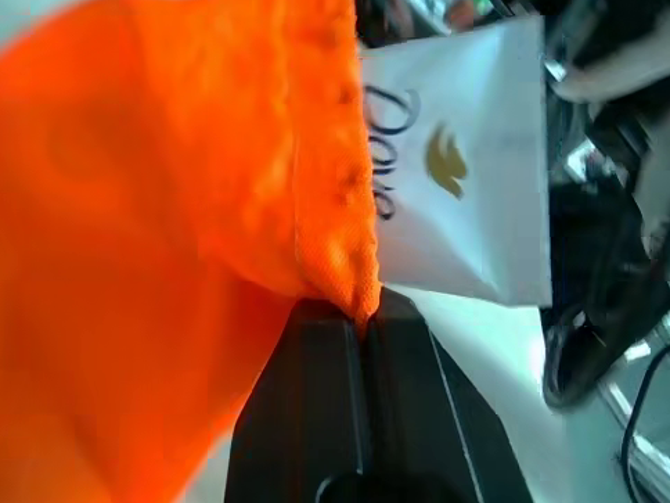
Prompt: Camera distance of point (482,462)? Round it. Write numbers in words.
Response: Six centimetres.

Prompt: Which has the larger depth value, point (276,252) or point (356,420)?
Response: Point (276,252).

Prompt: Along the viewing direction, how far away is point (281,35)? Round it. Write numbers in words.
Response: Ten centimetres.

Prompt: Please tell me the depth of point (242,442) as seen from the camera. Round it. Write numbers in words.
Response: Six centimetres.

